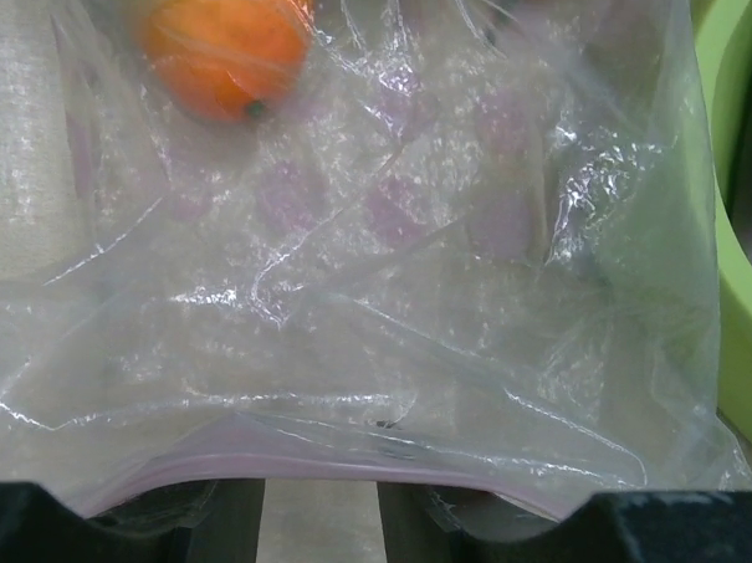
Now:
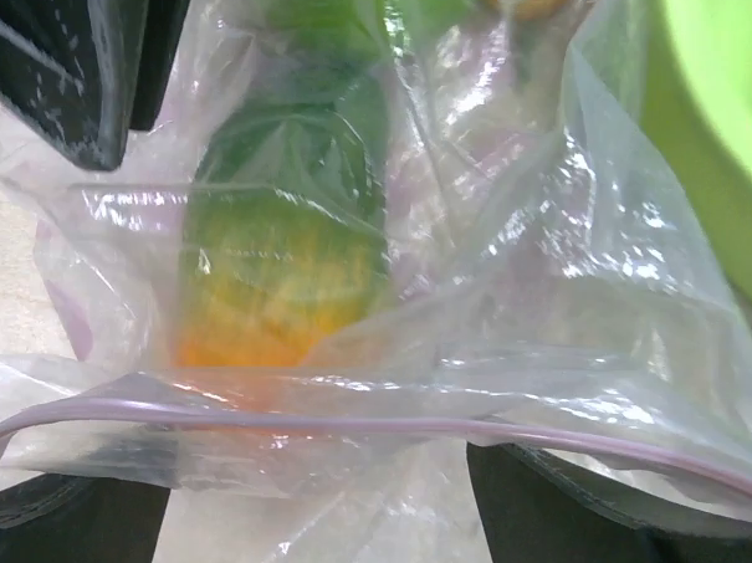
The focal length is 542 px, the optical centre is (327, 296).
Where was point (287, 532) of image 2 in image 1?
out of view
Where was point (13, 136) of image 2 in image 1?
[6, 231]
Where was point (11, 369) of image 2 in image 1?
out of view
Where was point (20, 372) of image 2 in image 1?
hidden
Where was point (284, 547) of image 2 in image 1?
out of view
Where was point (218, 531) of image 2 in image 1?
out of view
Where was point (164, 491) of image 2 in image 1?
on the gripper
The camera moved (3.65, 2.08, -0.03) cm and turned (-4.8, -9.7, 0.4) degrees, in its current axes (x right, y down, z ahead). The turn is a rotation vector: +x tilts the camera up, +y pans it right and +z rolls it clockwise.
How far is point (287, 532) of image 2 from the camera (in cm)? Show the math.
Same point in image 1: out of view, so can't triangulate
Depth by eye ≈ 19.7 cm
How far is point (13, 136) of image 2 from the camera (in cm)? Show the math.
Same point in image 1: (6, 231)
Lens distortion: small
Corrected for the turn = (6, 231) rotated by (4.8, 9.7, -0.4) degrees = (116, 193)
Disparity in x = 116 − 13 = 103 px
Pixels from centre = 116 − 327 = -211 px
Depth = (focal length × move right − pixels from centre × move ahead) / disparity = (542 × 3.65 − (-211) × (-0.03)) / 103 = (1978.3 − 6.33) / 103 = 1971.97 / 103 = 19.1 cm
